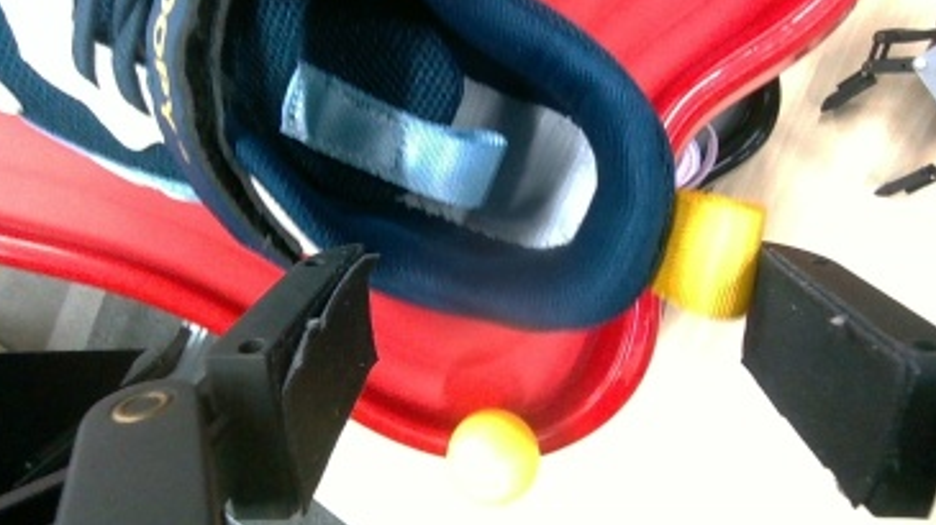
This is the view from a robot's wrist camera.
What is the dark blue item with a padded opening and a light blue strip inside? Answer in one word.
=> Shoe
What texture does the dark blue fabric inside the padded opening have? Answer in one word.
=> Mesh
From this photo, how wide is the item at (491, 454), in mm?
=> 31
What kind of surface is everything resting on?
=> The things are on a pale, light-coloured surface that looks like a tabletop.
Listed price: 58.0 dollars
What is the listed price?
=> The listed price is 58.0 dollars.
